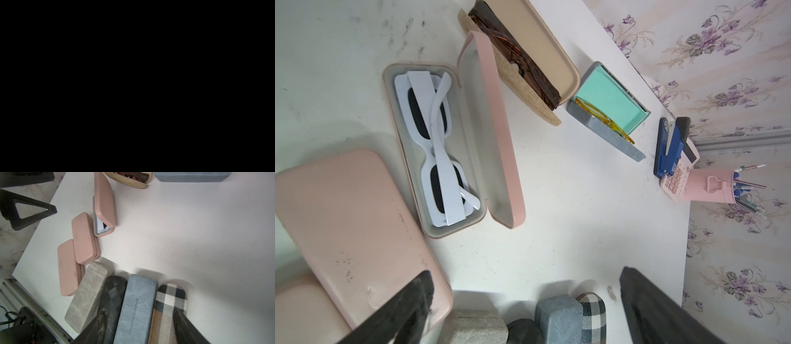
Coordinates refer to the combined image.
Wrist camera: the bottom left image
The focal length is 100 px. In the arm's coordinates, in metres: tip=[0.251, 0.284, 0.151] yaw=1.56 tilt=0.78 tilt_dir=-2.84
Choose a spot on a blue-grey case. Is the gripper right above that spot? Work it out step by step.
Blue-grey case: at (138, 298)
Going straight down, the gripper lands at: (153, 299)
Error right in the picture: about -0.033 m
Error up in the picture: about -0.001 m
Picture right, in the arm's axes = (cos(yaw), sin(yaw)) = (cos(1.56), sin(1.56)) = (0.011, 1.000)
Picture up, in the arm's axes = (-sin(yaw), cos(yaw)) = (-1.000, 0.011)
Move = error right * picture right + error up * picture up = -0.033 * (0.011, 1.000) + (-0.001) * (-1.000, 0.011) = (0.001, -0.033) m
Goal = tip + move = (0.251, 0.284) + (0.001, -0.033) = (0.252, 0.251) m
Length of the move = sqrt(0.001^2 + (-0.033)^2) = 0.033 m
Lined up (within 0.02 m)? 0.033 >= 0.02, so no
